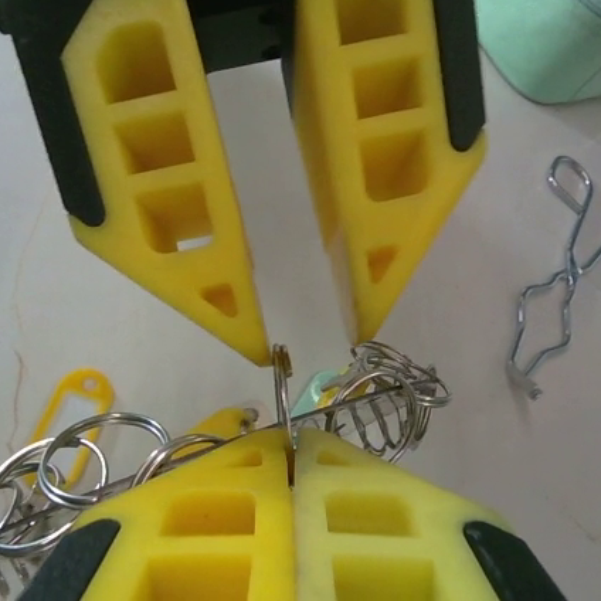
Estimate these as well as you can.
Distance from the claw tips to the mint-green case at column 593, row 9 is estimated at 0.411m.
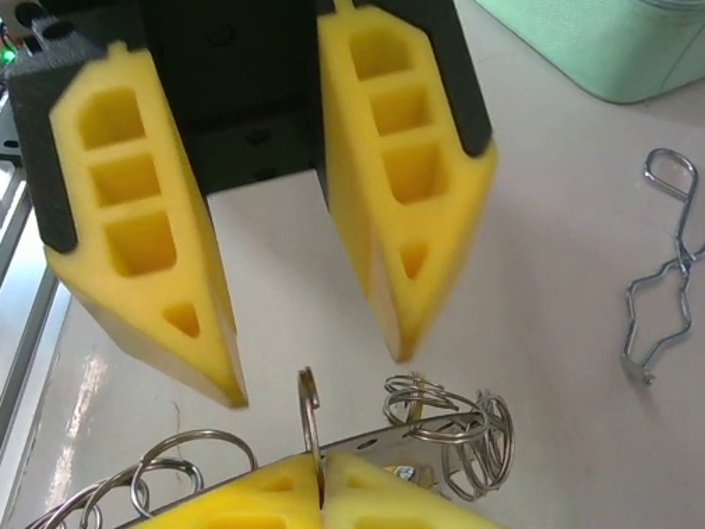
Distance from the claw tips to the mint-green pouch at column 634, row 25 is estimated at 0.441m.
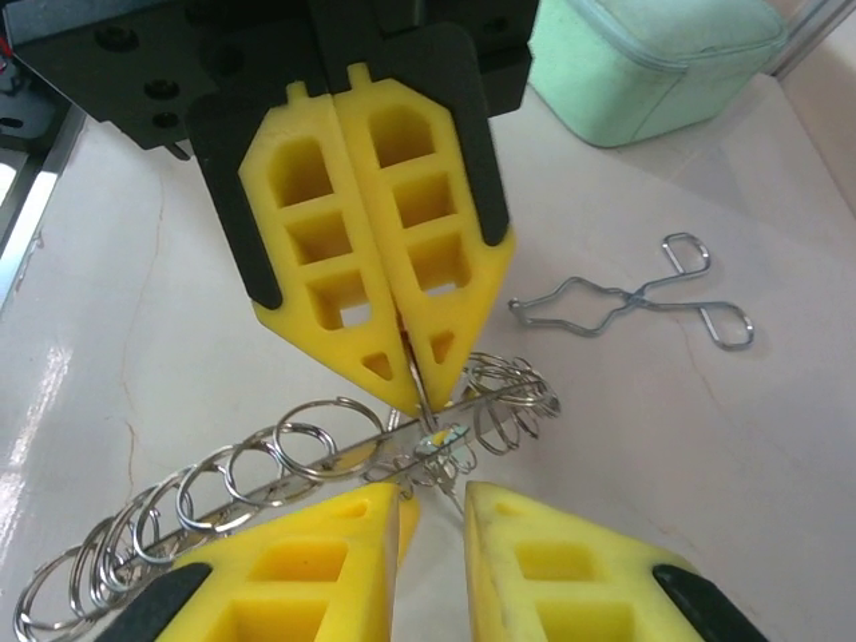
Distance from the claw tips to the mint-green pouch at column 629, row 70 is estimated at 0.412m.
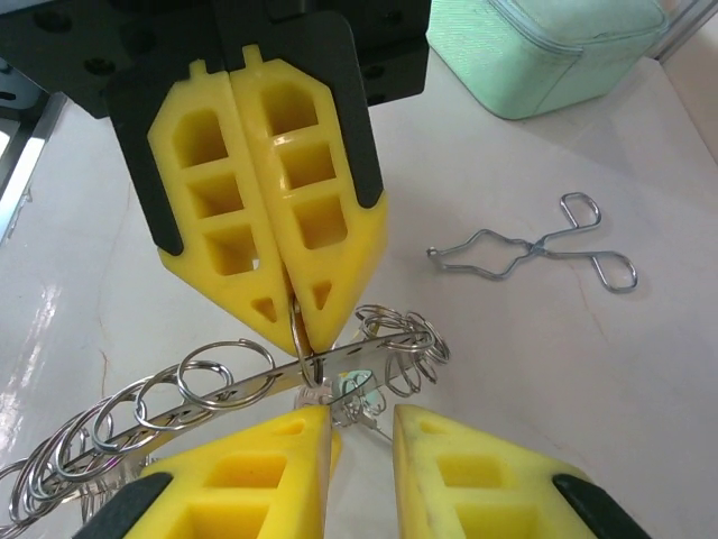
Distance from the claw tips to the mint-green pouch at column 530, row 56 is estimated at 0.410m.
